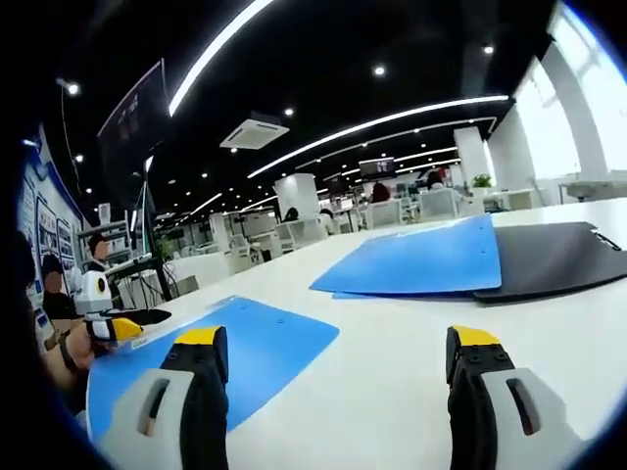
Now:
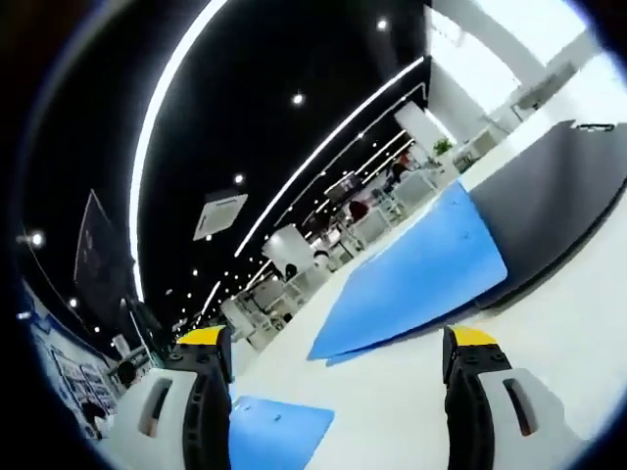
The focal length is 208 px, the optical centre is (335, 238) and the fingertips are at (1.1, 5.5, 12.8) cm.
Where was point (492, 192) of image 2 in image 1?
[511, 237]
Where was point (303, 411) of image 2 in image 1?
[307, 321]
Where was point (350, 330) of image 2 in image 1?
[358, 278]
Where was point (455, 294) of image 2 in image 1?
[459, 282]
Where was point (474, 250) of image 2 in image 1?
[484, 263]
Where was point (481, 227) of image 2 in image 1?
[495, 252]
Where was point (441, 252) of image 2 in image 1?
[456, 254]
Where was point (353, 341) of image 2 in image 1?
[359, 286]
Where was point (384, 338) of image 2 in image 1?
[389, 292]
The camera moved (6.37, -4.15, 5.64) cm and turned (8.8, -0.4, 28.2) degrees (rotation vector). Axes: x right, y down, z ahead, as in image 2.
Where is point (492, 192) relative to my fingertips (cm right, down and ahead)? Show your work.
Match in image 1: (511, 237)
Lens distortion: too large to triangulate
Estimated depth: about 23.3 cm
Right of the camera: about 22.6 cm
Down from the camera: about -6.6 cm
Offset = (right, down, depth) - fingertips = (22.6, -6.6, 23.3) - (1.1, 5.5, 12.8) = (21.5, -12.1, 10.5) cm
Would closing now pinch that exact spot? no
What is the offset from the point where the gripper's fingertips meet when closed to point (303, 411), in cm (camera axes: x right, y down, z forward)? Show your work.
Match in image 1: (307, 321)
Lens distortion: too large to triangulate
Estimated depth: about 15.8 cm
Right of the camera: about -3.4 cm
Down from the camera: about 18.0 cm
Offset = (right, down, depth) - fingertips = (-3.4, 18.0, 15.8) - (1.1, 5.5, 12.8) = (-4.5, 12.5, 3.0) cm
Would closing now pinch that exact spot? no
